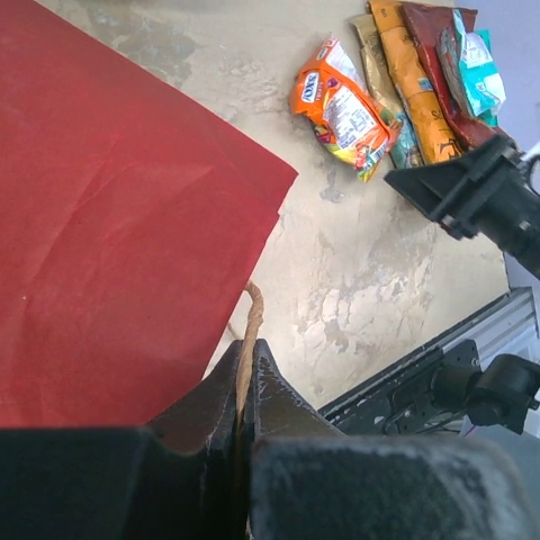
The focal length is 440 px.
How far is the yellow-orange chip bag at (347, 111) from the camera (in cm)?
51.1
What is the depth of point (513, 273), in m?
0.79
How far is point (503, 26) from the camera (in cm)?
69.4
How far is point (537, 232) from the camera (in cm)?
38.5
